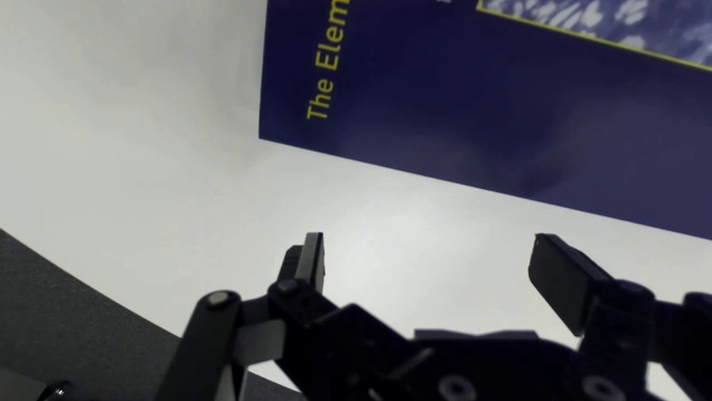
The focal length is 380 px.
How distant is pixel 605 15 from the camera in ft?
0.389

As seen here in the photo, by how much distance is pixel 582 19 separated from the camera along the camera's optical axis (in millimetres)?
120

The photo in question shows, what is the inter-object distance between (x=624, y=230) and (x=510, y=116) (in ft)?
0.341

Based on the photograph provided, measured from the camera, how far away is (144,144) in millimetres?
186

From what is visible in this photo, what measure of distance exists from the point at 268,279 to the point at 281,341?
0.137 metres

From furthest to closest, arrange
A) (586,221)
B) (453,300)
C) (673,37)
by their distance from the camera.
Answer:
(453,300)
(586,221)
(673,37)

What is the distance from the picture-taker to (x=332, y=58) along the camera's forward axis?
0.445ft

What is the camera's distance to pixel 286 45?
0.134 meters

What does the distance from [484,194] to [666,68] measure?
0.270 ft

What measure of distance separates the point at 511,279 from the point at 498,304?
25 mm

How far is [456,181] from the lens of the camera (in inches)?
6.51

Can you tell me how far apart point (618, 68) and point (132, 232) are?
0.821 ft

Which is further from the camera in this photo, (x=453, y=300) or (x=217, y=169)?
(x=453, y=300)

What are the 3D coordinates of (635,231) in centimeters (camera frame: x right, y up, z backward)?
(14.4, -1.6, -19.2)

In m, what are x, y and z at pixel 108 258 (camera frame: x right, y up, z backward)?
(-0.155, -0.038, -0.244)

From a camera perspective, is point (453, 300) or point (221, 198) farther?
point (453, 300)

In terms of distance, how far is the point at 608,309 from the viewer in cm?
9.9

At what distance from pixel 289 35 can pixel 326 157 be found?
0.062 metres

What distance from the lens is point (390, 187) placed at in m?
0.189

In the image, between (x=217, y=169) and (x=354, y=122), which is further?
(x=217, y=169)

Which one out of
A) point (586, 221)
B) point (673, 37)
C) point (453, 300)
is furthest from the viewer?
point (453, 300)

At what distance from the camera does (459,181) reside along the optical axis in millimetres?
165

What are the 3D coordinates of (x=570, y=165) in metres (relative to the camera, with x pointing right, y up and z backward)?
(0.089, 0.014, -0.154)
